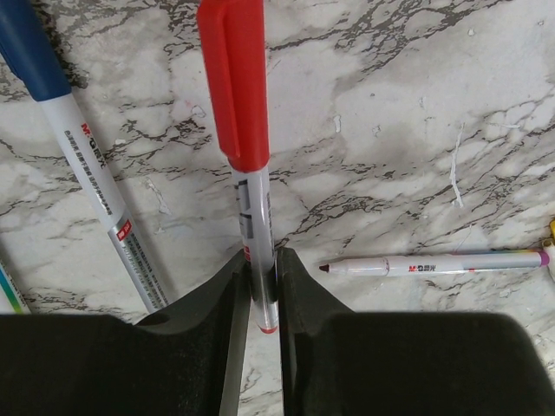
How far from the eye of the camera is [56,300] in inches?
5.55

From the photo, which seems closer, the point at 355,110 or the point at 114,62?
the point at 114,62

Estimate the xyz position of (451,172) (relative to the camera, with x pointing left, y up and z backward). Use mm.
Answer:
(-77, 18, -153)

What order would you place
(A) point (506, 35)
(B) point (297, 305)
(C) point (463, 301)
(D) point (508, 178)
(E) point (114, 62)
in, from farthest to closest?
(C) point (463, 301)
(D) point (508, 178)
(A) point (506, 35)
(E) point (114, 62)
(B) point (297, 305)

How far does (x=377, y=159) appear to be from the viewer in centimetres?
14.2

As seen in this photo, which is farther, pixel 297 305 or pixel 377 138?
pixel 377 138

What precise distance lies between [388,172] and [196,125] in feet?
0.267

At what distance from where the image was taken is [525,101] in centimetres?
14.4

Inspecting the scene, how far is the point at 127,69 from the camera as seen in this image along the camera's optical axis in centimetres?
10.7

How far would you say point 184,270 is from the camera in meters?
0.148

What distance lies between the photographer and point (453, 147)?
0.147 metres

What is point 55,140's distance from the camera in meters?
0.112

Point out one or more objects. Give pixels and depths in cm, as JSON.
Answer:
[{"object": "red-capped pen", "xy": [236, 95], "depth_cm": 6.7}]

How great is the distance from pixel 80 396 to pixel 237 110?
0.182 feet

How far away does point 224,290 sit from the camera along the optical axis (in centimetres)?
9.4

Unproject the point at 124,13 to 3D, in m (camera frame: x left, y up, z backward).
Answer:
(0.046, 0.059, -0.100)

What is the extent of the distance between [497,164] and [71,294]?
19.7 cm
